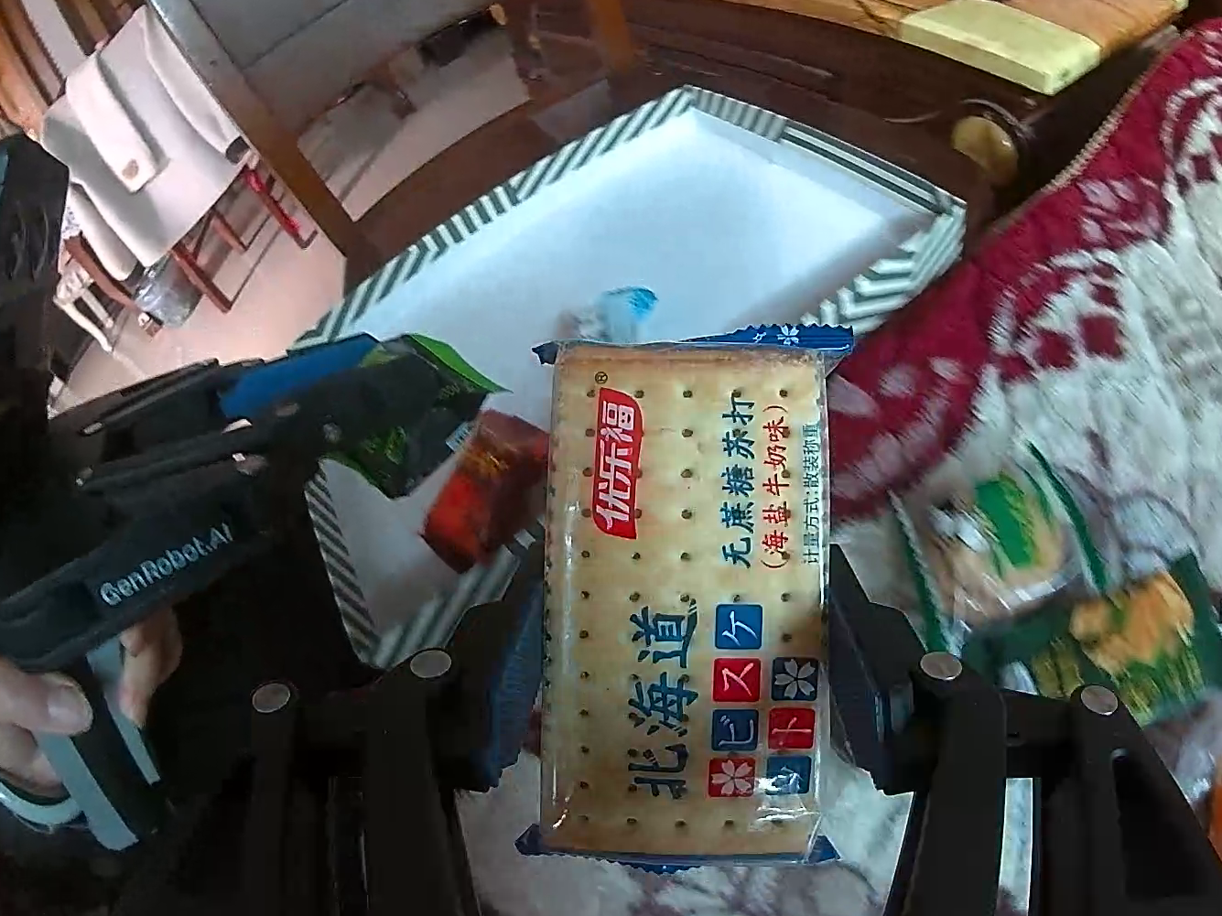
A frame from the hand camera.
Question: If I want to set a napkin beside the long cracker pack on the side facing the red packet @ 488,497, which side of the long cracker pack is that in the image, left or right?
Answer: left

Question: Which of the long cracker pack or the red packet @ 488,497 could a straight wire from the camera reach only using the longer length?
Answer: the red packet

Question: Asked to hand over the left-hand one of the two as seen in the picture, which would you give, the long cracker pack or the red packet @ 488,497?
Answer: the red packet

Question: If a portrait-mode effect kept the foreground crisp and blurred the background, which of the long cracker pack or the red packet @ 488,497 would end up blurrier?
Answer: the red packet

